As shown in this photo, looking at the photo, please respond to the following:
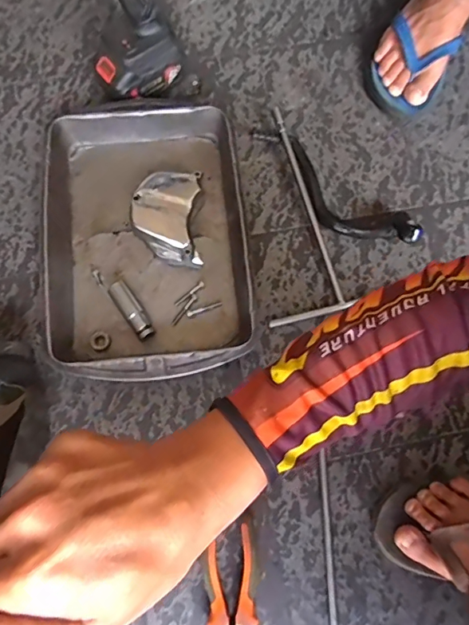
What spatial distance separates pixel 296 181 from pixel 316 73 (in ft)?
0.61

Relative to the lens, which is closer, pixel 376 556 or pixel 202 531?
pixel 202 531

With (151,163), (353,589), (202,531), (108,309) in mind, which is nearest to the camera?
(202,531)

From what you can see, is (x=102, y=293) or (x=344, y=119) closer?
(x=102, y=293)

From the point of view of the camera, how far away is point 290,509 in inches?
20.76

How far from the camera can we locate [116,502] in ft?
0.68

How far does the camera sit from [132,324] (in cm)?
56.2

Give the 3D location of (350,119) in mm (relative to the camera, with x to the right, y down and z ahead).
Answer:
(166, -277, 667)

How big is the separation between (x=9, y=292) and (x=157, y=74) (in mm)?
347

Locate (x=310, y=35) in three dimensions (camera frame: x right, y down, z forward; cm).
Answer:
(11.5, -41.8, 70.3)

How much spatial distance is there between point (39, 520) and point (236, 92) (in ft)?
2.08

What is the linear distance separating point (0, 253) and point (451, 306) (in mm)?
548

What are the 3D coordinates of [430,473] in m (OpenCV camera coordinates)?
(0.226, 0.186, 0.539)

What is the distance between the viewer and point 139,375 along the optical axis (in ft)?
1.72

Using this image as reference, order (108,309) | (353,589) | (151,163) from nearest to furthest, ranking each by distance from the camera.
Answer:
(353,589) → (108,309) → (151,163)

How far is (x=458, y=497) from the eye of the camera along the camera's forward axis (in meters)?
0.51

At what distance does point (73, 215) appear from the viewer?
0.61m

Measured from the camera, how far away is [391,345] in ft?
0.86

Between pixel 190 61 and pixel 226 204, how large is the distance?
247mm

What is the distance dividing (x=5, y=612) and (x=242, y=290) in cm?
44.5

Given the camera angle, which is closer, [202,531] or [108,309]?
[202,531]

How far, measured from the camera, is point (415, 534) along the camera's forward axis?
0.49 meters

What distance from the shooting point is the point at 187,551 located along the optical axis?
0.21 m
